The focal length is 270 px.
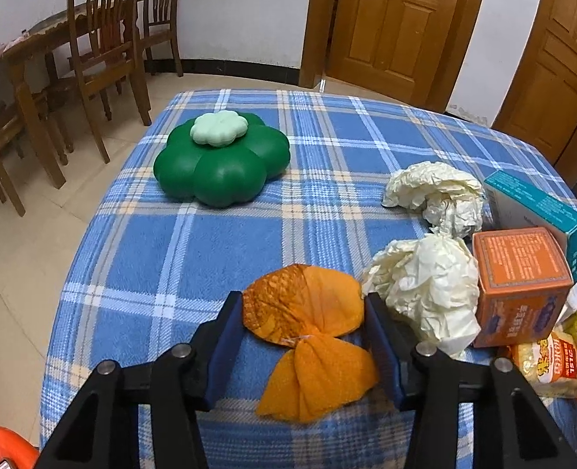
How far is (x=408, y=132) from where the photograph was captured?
9.93 inches

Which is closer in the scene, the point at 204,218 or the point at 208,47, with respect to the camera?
the point at 204,218

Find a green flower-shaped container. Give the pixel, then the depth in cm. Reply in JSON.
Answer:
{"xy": [222, 162], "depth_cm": 15.8}

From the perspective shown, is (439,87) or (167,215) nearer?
(167,215)

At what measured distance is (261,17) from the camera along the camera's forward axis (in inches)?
53.40

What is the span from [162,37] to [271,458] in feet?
7.126

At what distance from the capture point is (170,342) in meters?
0.115

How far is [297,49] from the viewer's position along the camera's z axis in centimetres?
147.5

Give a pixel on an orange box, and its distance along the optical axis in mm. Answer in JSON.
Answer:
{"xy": [523, 281], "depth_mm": 83}

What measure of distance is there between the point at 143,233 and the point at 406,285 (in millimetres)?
148

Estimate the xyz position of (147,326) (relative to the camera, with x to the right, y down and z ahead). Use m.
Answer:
(-0.071, 0.046, 0.118)

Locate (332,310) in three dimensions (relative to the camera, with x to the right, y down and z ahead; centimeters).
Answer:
(1.8, 3.2, 11.1)

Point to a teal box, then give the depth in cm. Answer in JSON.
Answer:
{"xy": [536, 206], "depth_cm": 10.6}

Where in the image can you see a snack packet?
(549, 360)

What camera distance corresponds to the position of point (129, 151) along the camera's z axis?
44.99 inches

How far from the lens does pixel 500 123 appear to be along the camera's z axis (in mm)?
1284

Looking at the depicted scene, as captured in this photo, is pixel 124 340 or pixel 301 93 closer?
pixel 124 340

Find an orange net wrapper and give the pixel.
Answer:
[306, 312]

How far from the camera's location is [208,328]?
8.8 cm

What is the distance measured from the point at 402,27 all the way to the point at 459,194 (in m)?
1.891

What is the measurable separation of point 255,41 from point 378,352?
6.498ft

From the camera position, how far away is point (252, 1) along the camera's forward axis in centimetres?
127.2

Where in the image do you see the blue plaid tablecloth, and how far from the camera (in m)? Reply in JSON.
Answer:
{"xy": [205, 254], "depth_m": 0.147}
